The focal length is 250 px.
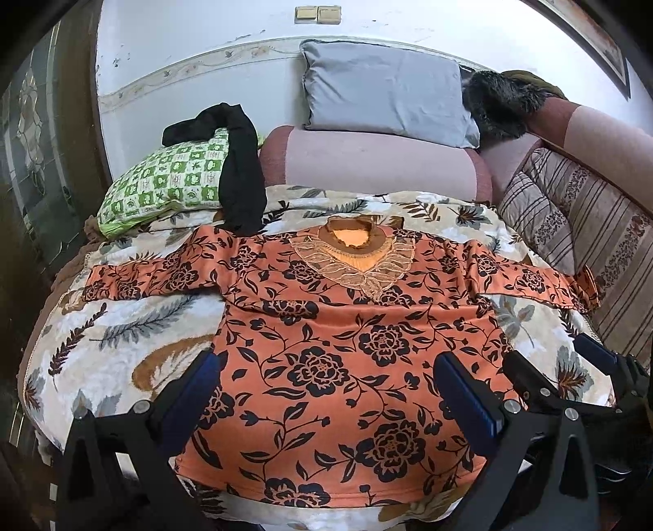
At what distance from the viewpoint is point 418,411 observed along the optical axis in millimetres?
257

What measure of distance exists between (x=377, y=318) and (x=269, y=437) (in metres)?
0.218

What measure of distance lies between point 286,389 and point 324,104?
2.659 feet

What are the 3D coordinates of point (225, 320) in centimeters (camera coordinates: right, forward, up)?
(-15.2, 35.8, -6.1)

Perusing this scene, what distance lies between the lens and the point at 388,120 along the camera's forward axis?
2.262ft

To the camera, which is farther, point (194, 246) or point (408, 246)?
point (408, 246)

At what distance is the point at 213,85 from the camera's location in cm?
69.2

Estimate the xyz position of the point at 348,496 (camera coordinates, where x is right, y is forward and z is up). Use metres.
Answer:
(0.024, 0.189, -0.224)

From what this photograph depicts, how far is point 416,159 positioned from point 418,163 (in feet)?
0.048

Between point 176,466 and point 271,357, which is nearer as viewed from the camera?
point 176,466

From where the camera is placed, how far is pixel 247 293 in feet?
1.302

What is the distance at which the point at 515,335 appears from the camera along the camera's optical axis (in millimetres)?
344

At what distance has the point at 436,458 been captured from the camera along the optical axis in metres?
0.211

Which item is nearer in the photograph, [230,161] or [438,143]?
[230,161]

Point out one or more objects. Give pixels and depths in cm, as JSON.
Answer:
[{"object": "grey pillow", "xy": [388, 102], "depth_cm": 65.8}, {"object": "black garment", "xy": [239, 172], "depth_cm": 57.1}, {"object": "green checked pillow", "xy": [163, 179], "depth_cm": 50.9}, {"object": "leaf-patterned blanket", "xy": [122, 343], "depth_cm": 30.4}, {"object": "pink bolster", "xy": [376, 167], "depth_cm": 68.5}]

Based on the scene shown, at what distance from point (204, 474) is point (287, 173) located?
0.727 m

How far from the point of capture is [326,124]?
712mm

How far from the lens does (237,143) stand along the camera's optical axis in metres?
0.600
